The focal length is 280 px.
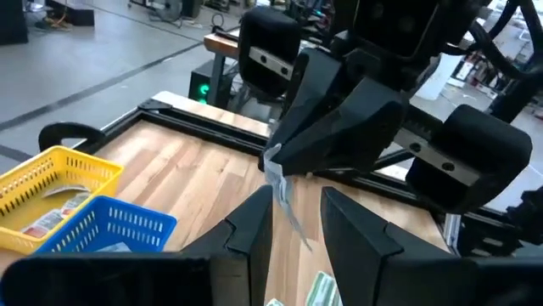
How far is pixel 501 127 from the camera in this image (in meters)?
0.139

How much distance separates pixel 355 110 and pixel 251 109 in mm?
2631

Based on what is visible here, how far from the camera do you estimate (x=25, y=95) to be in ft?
6.737

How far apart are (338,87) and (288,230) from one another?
361 millimetres

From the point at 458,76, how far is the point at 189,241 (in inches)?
184.35

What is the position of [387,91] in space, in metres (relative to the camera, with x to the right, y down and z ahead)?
(0.061, -0.034, 0.146)

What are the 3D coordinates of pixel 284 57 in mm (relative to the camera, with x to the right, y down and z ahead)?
(8, -71, 200)

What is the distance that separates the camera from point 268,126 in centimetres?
78.9

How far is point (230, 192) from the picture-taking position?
0.525 metres

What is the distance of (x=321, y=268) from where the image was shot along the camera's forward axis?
43.6cm

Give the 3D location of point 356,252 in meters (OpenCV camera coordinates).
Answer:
(0.022, 0.026, 0.073)

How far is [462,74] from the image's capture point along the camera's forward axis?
3920 millimetres

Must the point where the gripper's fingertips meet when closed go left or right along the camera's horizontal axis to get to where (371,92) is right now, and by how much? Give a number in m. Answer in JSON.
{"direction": "right", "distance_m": 0.043}

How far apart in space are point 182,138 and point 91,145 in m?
0.183

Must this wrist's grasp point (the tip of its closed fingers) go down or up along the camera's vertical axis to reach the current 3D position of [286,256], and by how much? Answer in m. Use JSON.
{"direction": "down", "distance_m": 0.142}

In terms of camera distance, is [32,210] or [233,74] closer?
[32,210]

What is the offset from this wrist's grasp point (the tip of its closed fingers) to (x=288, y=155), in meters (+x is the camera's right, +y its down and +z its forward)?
(-0.003, -0.019, 0.025)

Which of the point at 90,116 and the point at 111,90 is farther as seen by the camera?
the point at 111,90

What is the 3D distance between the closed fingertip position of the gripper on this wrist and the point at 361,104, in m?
0.071

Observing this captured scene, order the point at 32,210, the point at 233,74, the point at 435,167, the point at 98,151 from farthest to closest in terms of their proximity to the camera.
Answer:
the point at 233,74, the point at 98,151, the point at 32,210, the point at 435,167

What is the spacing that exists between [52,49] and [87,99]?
46.08 inches

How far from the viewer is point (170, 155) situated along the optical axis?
566 mm

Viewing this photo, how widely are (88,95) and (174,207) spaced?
2381 mm

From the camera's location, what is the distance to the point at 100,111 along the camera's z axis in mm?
2155

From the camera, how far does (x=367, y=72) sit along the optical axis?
6.73 inches

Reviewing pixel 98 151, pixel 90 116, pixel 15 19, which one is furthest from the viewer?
pixel 15 19
